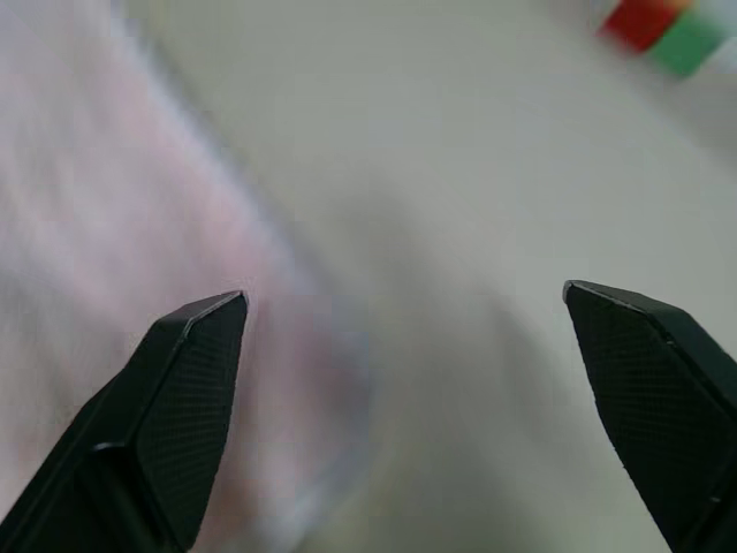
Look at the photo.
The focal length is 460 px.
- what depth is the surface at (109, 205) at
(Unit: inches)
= 5
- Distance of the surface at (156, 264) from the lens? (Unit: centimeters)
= 13
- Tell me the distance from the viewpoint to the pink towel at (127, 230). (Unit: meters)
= 0.13
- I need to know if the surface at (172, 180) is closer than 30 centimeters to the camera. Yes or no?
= Yes.
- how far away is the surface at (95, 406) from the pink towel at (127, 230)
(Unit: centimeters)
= 8
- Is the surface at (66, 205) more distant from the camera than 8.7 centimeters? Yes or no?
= Yes.
